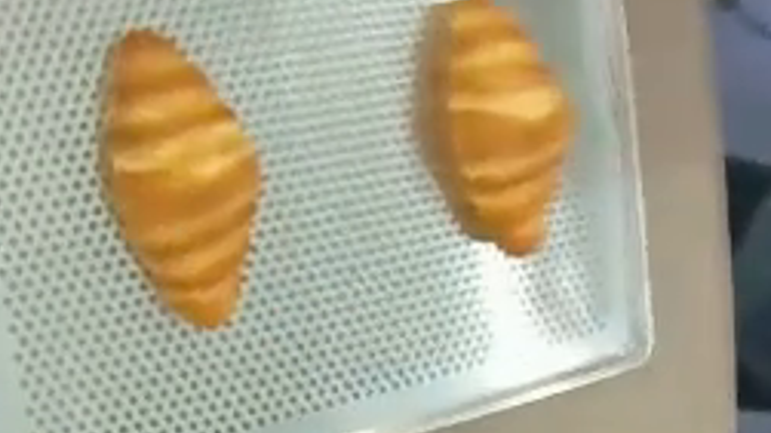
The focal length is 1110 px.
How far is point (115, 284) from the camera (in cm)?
55.0
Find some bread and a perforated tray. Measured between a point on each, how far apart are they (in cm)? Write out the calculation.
Bread: at (176, 155), depth ≈ 50.6 cm
Perforated tray: at (382, 330), depth ≈ 60.4 cm
Gap in the image plane ≈ 13.6 cm
Depth gap = 60.4 − 50.6 = 9.8 cm
Straight-line distance = √(gap in the image plane² + depth gap²) = √(13.6² + 9.8²) = 16.8 cm
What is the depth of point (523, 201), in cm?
58.4
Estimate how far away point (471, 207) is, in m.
0.60
